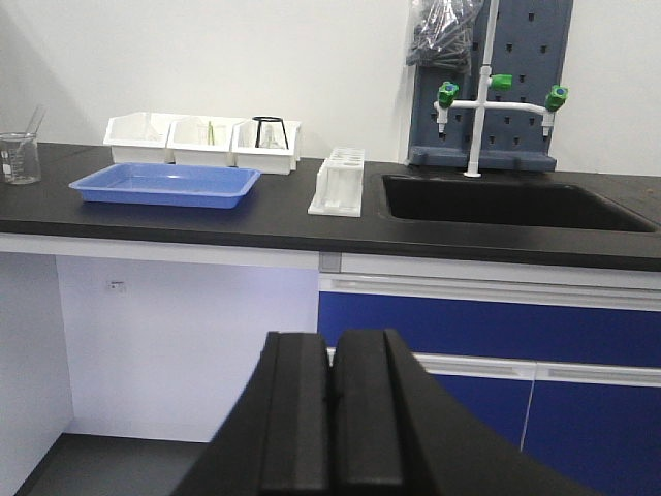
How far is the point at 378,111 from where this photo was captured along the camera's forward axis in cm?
148.9

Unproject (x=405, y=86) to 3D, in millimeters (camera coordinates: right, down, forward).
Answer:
(217, -417, 1461)

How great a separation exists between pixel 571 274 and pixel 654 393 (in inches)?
11.03

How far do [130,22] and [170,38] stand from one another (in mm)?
119

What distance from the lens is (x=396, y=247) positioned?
0.831 metres

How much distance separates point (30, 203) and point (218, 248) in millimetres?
385

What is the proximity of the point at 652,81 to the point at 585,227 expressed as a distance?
21.64 inches

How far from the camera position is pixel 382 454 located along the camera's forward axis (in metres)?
0.079

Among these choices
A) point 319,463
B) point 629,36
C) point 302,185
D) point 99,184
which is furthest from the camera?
point 629,36

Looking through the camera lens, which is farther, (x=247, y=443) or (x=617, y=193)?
(x=617, y=193)

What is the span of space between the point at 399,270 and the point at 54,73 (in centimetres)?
124.7

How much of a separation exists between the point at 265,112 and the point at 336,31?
0.986ft

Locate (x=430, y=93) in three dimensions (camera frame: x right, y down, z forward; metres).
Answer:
(0.283, -0.390, 1.438)

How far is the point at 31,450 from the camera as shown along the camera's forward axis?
4.080 ft

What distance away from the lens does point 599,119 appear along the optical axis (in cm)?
147.1

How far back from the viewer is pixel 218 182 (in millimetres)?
1160

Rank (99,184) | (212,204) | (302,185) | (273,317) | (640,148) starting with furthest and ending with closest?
(640,148), (273,317), (302,185), (99,184), (212,204)

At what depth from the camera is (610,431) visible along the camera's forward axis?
0.931 meters

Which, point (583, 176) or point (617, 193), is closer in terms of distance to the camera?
point (617, 193)

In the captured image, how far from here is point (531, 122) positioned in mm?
1450

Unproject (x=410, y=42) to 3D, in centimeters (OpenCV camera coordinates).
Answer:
(22.4, -52.4, 141.8)

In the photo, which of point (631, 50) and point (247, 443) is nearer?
point (247, 443)

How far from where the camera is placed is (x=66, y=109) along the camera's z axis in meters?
1.540
